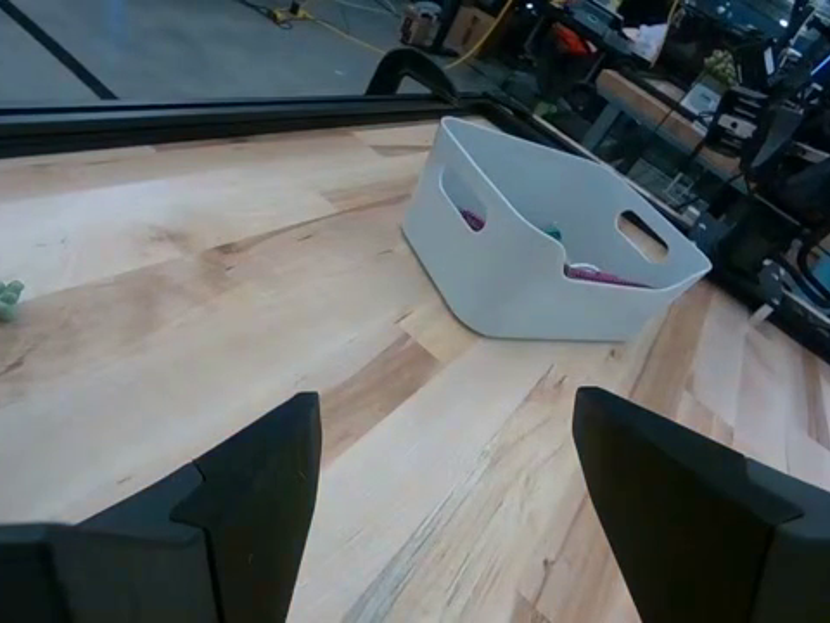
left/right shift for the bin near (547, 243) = 0.071 m right
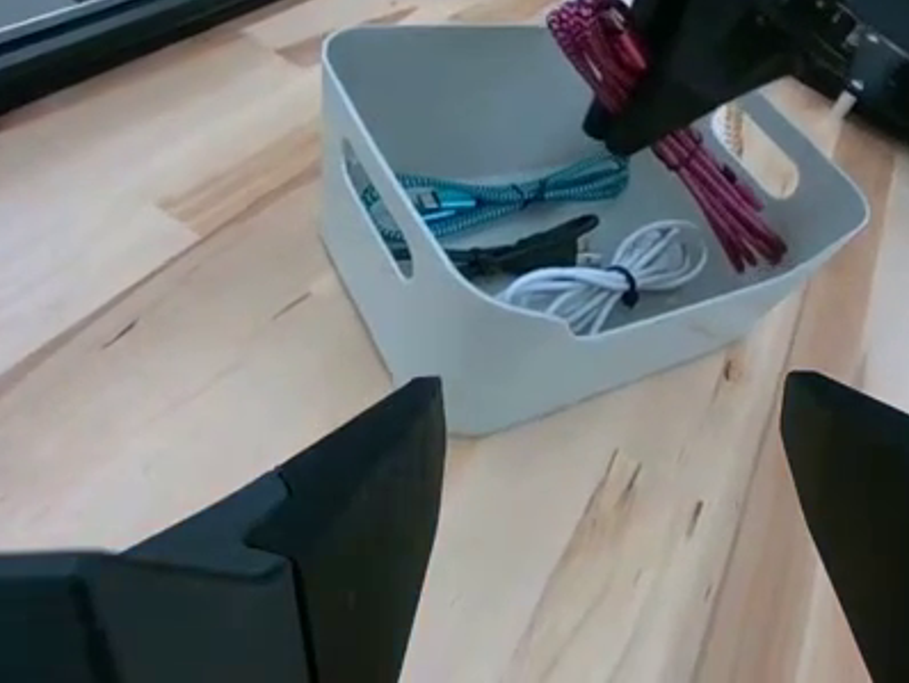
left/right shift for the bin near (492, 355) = 0.027 m left
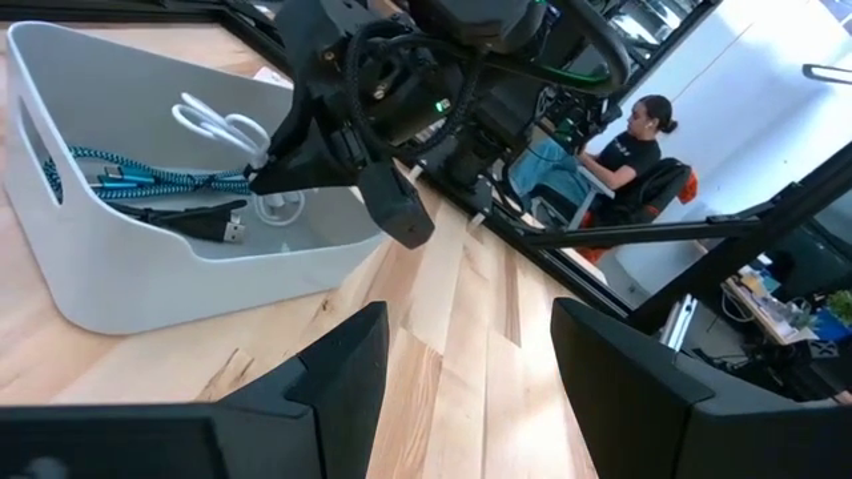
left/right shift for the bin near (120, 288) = 0.142 m left
